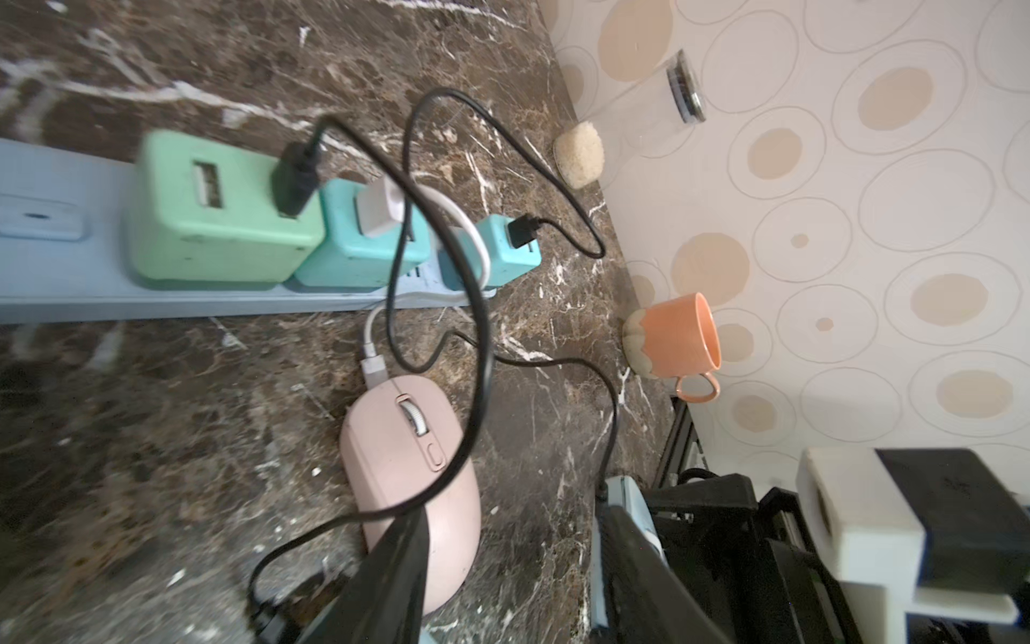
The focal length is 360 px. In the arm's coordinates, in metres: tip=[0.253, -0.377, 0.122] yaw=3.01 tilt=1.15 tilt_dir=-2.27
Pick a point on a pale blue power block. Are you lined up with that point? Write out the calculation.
Pale blue power block: at (352, 260)
Going straight down, the gripper lands at: (318, 512)
Gap right in the image: about -0.036 m (measured in the arm's xy plane; from this camera angle, the point appears right of the landing spot)
Gap up in the image: about 0.077 m
Image right, in the arm's axes = (cos(yaw), sin(yaw)) = (cos(3.01), sin(3.01)) = (-0.991, 0.131)
Image up, in the arm's axes = (-sin(yaw), cos(yaw)) = (-0.131, -0.991)
Move = gap right * image right + gap up * image up = -0.036 * (-0.991, 0.131) + 0.077 * (-0.131, -0.991) = (0.026, -0.081) m
New position = tip + move = (0.253, -0.377) + (0.026, -0.081) = (0.279, -0.458) m
Distance to move = sqrt(0.026^2 + (-0.081)^2) = 0.085 m
Lined up (within 0.02 m)? 0.085 >= 0.02, so no
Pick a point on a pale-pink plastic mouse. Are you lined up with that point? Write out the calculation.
Pale-pink plastic mouse: at (402, 430)
Going straight down, the gripper lands at: (318, 512)
Gap right in the image: about 0.019 m
Gap up in the image: about 0.033 m
Image right, in the arm's axes = (cos(yaw), sin(yaw)) = (cos(3.01), sin(3.01)) = (-0.991, 0.131)
Image up, in the arm's axes = (-sin(yaw), cos(yaw)) = (-0.131, -0.991)
Move = gap right * image right + gap up * image up = 0.019 * (-0.991, 0.131) + 0.033 * (-0.131, -0.991) = (-0.023, -0.030) m
New position = tip + move = (0.253, -0.377) + (-0.023, -0.030) = (0.230, -0.407) m
Distance to move = sqrt((-0.023)^2 + (-0.030)^2) = 0.038 m
Lined up (within 0.02 m)? 0.038 >= 0.02, so no
